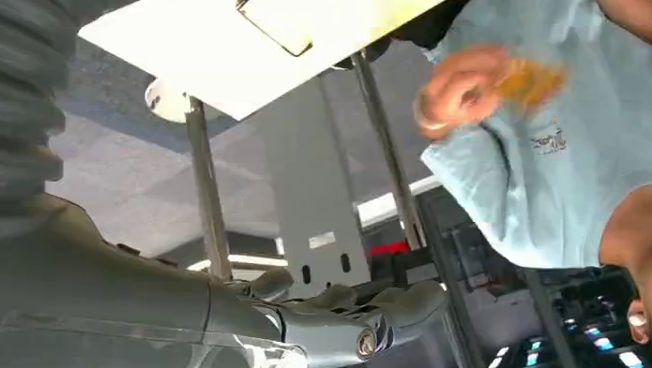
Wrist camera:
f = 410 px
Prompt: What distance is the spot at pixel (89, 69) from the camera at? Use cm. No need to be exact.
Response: 150 cm.

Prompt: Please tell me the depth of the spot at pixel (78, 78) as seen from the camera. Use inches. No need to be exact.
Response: About 60 in from the camera.

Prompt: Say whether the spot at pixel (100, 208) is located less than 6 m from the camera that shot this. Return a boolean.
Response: true

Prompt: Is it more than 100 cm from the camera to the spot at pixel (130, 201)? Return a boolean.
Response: true

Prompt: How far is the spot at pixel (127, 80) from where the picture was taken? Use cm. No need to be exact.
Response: Approximately 159 cm.

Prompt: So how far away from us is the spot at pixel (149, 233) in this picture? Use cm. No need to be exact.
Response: Close to 310 cm.

